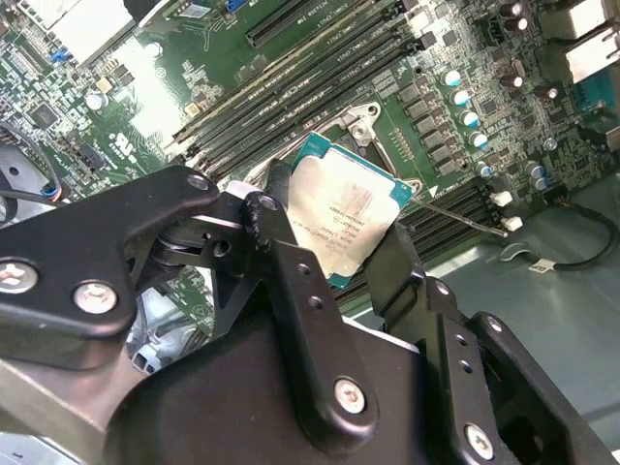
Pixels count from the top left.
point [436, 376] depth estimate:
0.08 metres.
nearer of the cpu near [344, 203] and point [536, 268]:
The cpu near [344, 203].
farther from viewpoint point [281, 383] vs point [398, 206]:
Point [398, 206].
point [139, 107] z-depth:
0.22 metres.
